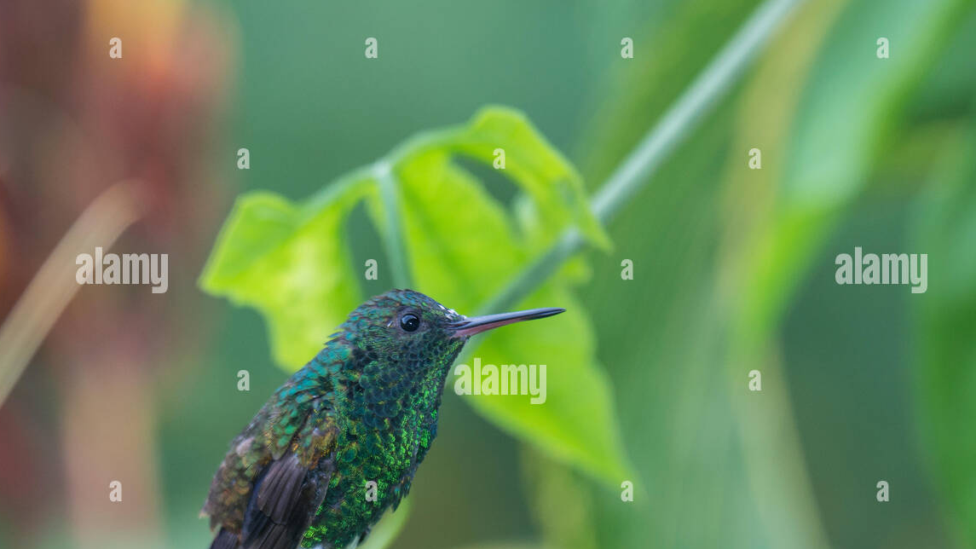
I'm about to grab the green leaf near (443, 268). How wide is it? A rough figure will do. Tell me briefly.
Looks like 6 cm.

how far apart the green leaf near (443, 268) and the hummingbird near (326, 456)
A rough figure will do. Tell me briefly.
About 8 cm apart.

